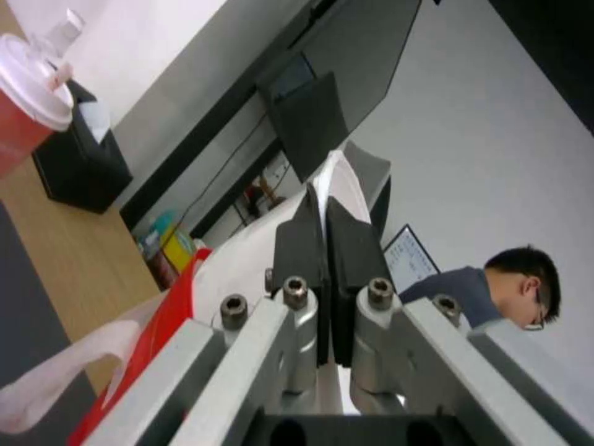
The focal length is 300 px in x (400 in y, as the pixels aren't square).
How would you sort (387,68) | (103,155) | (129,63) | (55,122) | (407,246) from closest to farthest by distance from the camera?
(55,122) → (103,155) → (129,63) → (387,68) → (407,246)

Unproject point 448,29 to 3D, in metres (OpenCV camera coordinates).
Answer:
(1.274, -1.230, 2.534)

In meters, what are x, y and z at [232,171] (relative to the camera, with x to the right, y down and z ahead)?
(-0.264, -0.154, 1.222)

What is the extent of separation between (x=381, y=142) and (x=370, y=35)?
1721 millimetres

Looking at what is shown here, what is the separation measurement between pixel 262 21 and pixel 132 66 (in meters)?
0.347

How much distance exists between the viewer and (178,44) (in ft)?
2.338

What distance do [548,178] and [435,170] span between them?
860 mm

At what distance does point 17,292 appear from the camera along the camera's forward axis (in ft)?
1.301

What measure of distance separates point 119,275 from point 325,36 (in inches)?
22.51

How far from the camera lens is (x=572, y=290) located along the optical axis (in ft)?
7.379

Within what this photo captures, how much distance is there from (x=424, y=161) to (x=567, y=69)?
1.266 metres

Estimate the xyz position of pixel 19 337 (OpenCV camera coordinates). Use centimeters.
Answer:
(-34.5, 10.6, 36.8)

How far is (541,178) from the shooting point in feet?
7.695

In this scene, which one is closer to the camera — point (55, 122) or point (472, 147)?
point (55, 122)

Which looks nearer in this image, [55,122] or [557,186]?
[55,122]

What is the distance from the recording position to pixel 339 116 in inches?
45.62

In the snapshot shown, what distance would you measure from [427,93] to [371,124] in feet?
1.657

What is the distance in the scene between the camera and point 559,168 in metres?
2.341

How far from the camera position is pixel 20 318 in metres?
0.382

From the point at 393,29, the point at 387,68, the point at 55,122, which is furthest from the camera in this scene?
the point at 387,68

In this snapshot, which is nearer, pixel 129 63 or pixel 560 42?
pixel 129 63

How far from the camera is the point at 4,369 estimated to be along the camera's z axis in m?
0.335

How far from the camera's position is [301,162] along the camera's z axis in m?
1.223
